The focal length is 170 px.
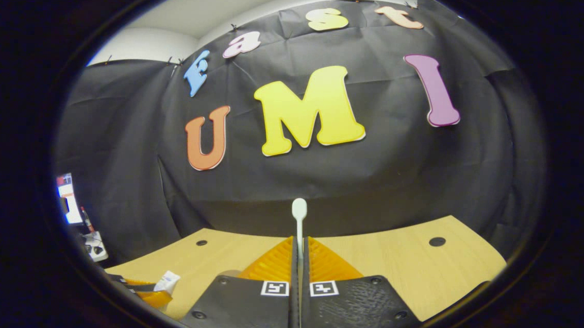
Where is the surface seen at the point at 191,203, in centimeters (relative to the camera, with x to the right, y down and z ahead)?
(-53.7, 23.4, 73.6)

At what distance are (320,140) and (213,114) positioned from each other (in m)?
0.521

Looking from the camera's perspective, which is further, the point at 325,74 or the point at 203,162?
the point at 203,162

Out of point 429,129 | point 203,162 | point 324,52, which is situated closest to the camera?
point 429,129

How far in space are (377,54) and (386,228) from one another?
0.705 m

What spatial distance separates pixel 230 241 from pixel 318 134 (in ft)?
1.892

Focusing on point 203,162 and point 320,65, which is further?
point 203,162

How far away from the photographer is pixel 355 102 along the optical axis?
1.496ft

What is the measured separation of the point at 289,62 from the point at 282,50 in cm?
10.6

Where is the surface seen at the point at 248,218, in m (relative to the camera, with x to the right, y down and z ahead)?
(-0.178, 0.245, 0.616)

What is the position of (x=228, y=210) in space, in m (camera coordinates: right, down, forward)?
(-0.276, 0.224, 0.646)

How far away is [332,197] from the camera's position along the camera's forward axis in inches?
19.50

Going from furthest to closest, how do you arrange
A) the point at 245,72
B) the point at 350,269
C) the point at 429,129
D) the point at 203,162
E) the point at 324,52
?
the point at 203,162
the point at 245,72
the point at 324,52
the point at 429,129
the point at 350,269

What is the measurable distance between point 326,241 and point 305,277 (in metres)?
0.479

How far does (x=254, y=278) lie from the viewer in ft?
0.240

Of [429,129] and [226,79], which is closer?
[429,129]

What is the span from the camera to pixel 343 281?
0.063 metres

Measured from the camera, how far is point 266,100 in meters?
0.573

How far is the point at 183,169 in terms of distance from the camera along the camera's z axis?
2.432 ft

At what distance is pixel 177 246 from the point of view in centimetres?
50.2

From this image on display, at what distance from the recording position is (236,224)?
647 mm

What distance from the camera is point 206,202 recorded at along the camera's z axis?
686mm

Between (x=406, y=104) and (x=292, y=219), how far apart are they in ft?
1.906
